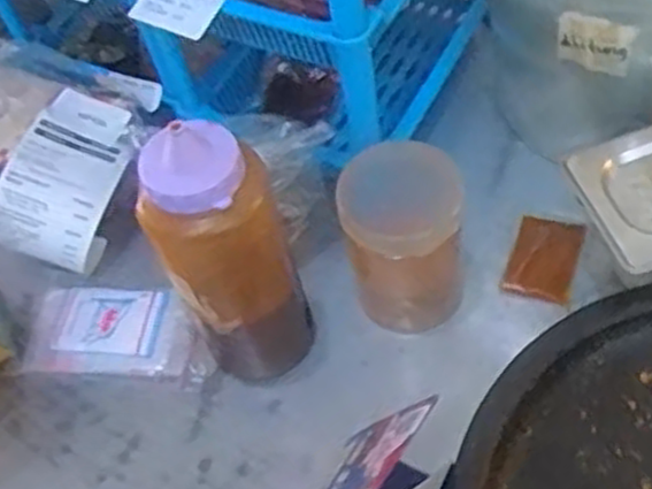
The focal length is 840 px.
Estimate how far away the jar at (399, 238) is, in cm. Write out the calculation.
Edges: (399, 141), (399, 333)
Actual span: about 14.5 cm
Span in pixels = 333 - 141 = 192 px
Distance from the camera = focal length * actual span / span in pixels = 840 * 14.5 / 192 = 63.4 cm
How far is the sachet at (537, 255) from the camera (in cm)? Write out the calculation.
Edges: (552, 219), (533, 299)
Actual span: about 6.9 cm
Span in pixels = sqrt((552 - 533)^2 + (299 - 219)^2) = 82 px
Distance from the camera = focal length * actual span / span in pixels = 840 * 6.9 / 82 = 70.7 cm
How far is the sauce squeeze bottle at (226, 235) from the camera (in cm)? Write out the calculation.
Edges: (164, 127), (295, 367)
Actual span: about 18.6 cm
Span in pixels = sqrt((295 - 164)^2 + (367 - 127)^2) = 273 px
Distance from the camera = focal length * actual span / span in pixels = 840 * 18.6 / 273 = 57.2 cm
